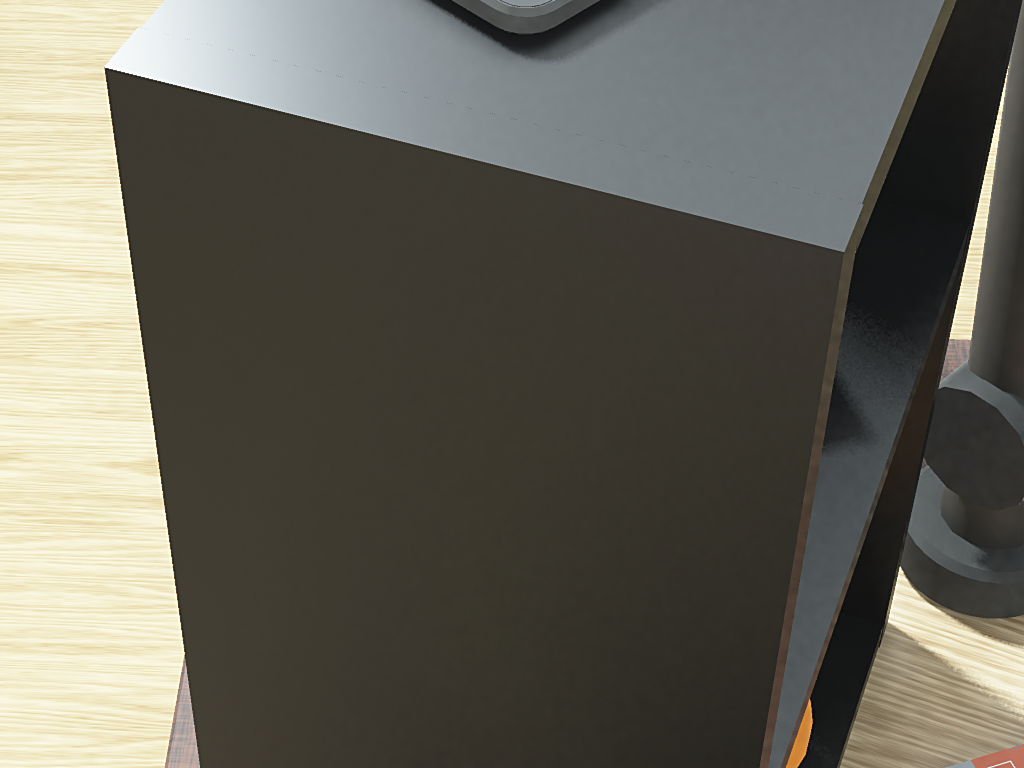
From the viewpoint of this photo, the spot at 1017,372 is 101.5 cm away.
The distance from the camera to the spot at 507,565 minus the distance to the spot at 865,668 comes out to -45.4 cm.
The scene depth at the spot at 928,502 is 111.7 cm.
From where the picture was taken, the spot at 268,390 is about 59.5 cm away.
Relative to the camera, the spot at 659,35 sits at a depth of 55.0 cm.
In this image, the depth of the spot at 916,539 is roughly 110.3 cm.
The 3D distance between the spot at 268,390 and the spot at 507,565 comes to 8.2 cm.
